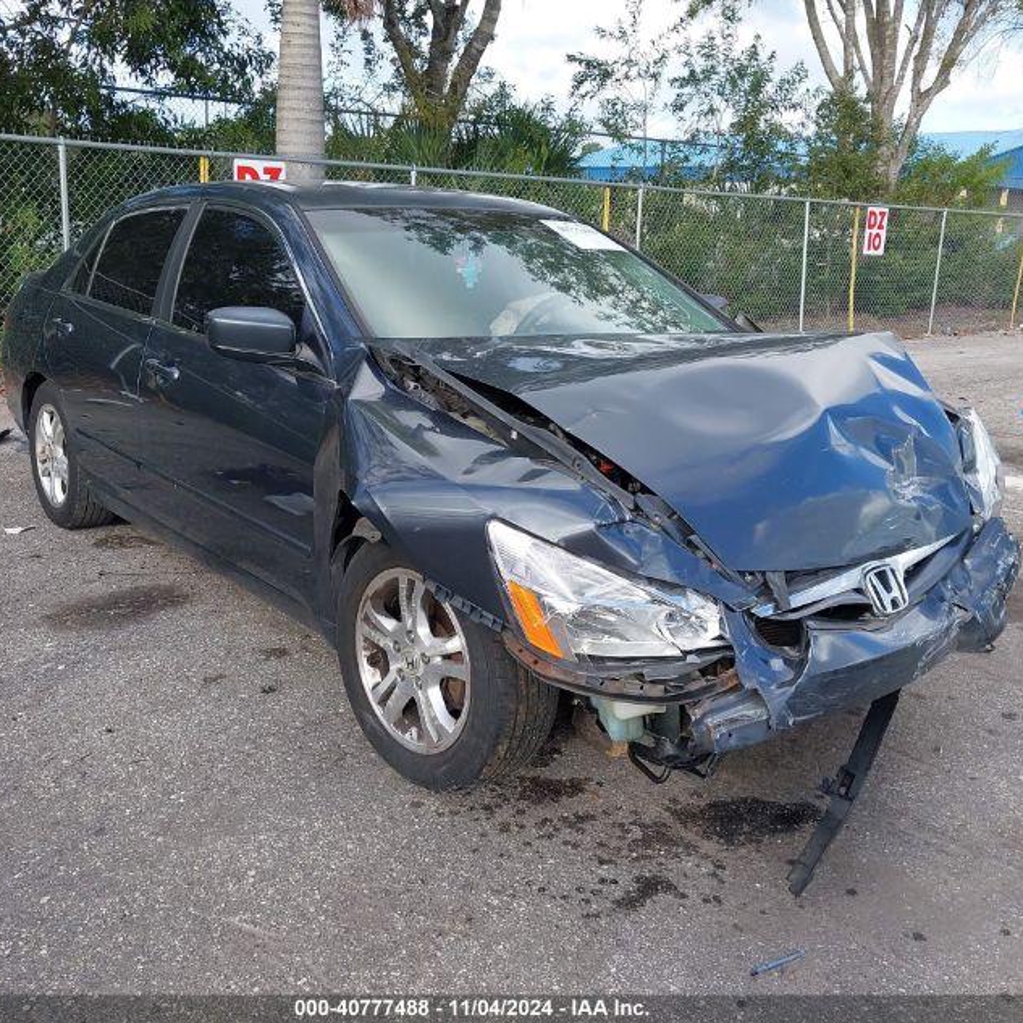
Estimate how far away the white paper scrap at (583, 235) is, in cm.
479.3
